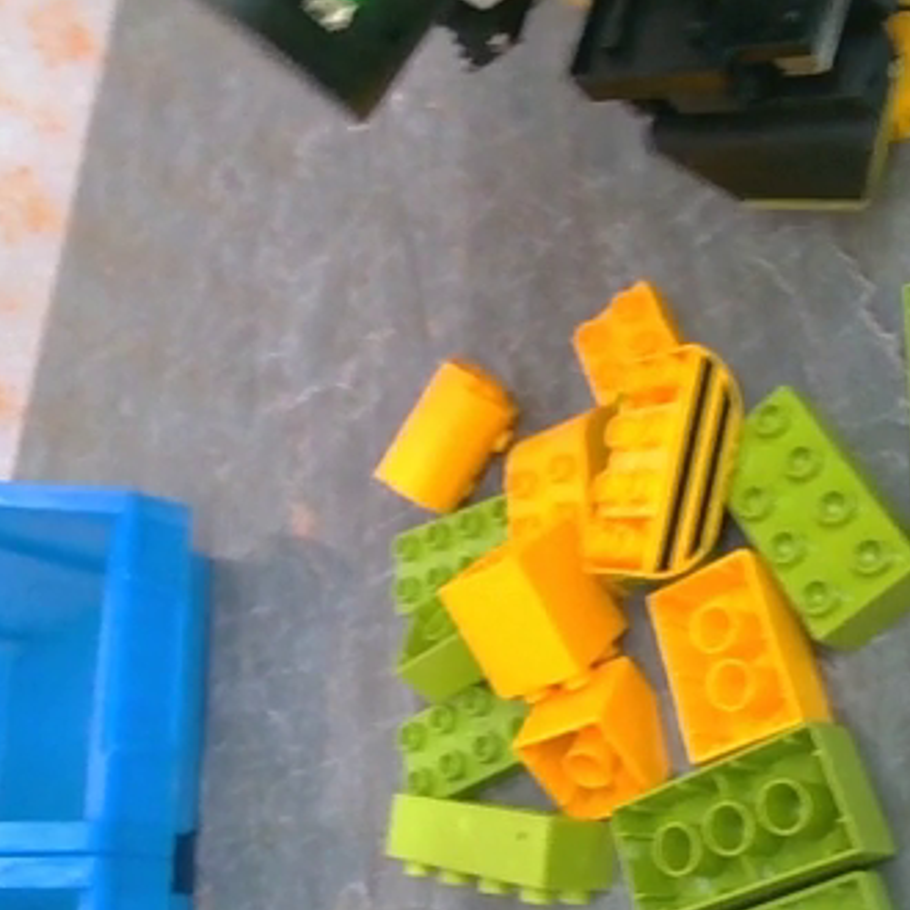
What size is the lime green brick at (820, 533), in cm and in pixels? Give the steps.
Physical size ≈ 6.2 cm
Endpoints: (742, 436), (893, 622)
Size in pixels = √((893 − 742)² + (622 − 436)²) = 240 px
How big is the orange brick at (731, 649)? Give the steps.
Physical size ≈ 4.6 cm
Endpoints: (703, 569), (762, 738)
Size in pixels = √((762 − 703)² + (738 − 569)²) = 179 px
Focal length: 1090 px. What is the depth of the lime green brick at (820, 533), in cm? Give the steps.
Depth = focal length × physical size / size in pixels = 1090 × 6.2 / 240 = 28.2 cm
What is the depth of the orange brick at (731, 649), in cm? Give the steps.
Depth = focal length × physical size / size in pixels = 1090 × 4.6 / 179 = 28.0 cm
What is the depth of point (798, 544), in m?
0.271
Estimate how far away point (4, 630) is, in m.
0.618
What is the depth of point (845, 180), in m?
0.267
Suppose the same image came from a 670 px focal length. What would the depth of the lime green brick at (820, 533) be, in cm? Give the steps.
Depth = focal length × physical size / size in pixels = 670 × 6.2 / 240 = 17.3 cm
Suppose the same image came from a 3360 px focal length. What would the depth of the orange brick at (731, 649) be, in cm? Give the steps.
Depth = focal length × physical size / size in pixels = 3360 × 4.6 / 179 = 86.3 cm
